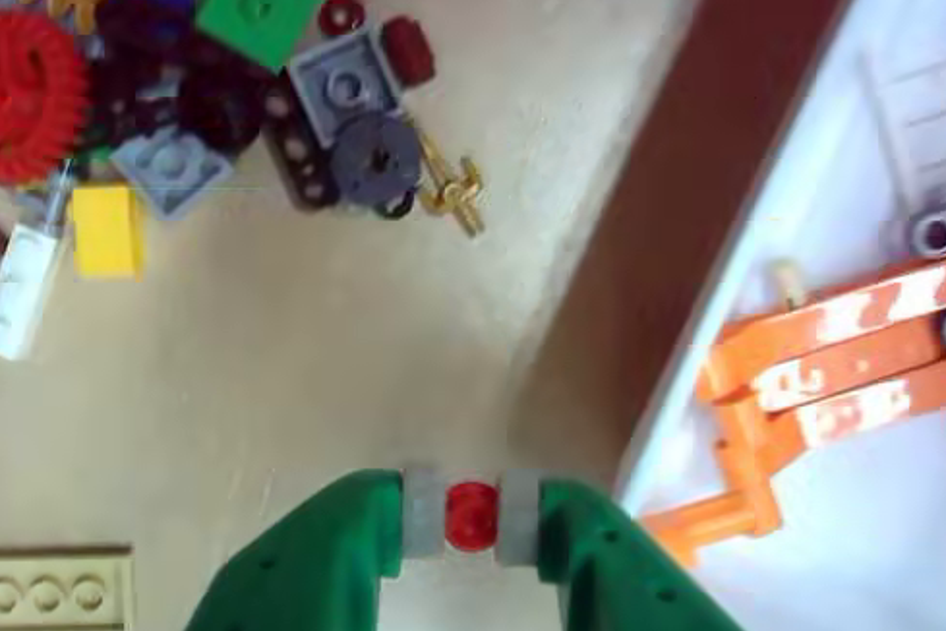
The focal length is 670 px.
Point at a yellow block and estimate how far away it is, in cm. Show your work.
Position in the image: (107, 229)
Edges: (106, 184), (106, 277)
Span in pixels = 277 - 184 = 93 px
True span: about 1.9 cm
Depth = focal length * true span / span in pixels = 670 * 1.9 / 93 = 13.7 cm
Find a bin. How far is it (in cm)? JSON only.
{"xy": [848, 217], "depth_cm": 13.3}
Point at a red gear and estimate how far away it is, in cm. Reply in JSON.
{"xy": [0, 91], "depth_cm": 12.7}
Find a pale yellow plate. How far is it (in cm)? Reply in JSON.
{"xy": [2, 593], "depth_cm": 15.3}
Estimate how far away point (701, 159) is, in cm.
13.4
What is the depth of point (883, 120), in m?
0.130
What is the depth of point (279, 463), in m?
0.146
